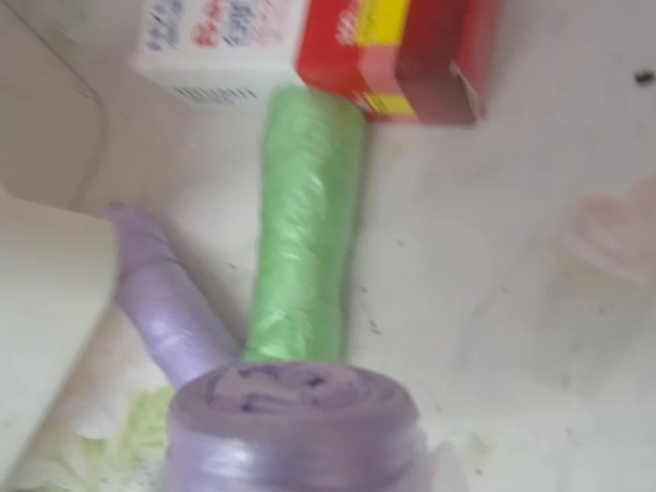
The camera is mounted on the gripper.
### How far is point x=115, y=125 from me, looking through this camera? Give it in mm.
Along the camera's viewing axis, point x=115, y=125 is 285 mm out.

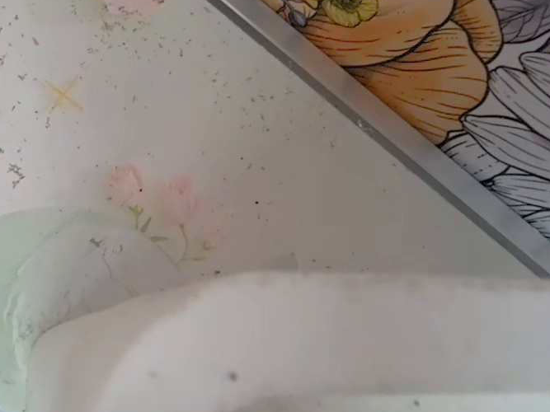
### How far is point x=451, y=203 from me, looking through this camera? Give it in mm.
Along the camera's viewing axis, point x=451, y=203 is 446 mm out.

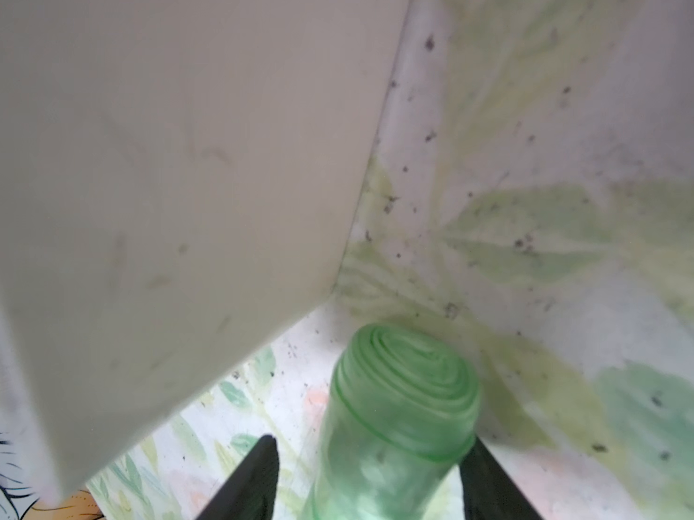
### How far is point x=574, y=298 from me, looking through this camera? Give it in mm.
Along the camera's viewing axis, point x=574, y=298 is 72 mm out.

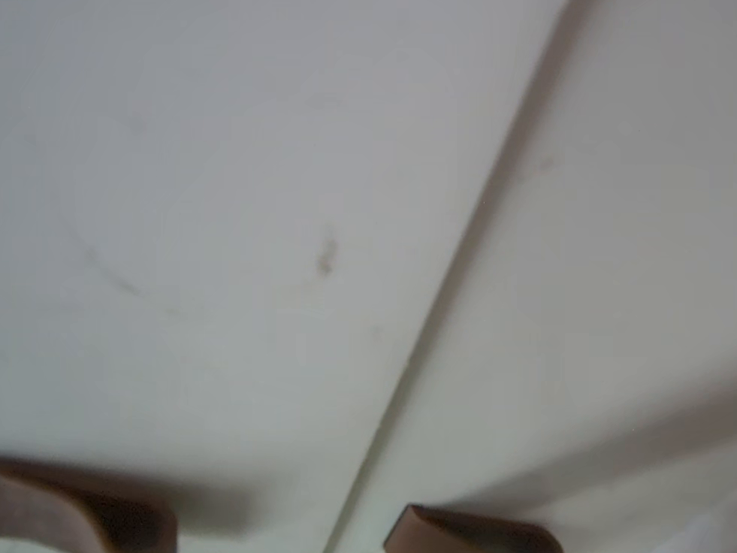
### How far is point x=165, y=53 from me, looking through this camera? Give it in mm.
Along the camera's viewing axis, point x=165, y=53 is 50 mm out.

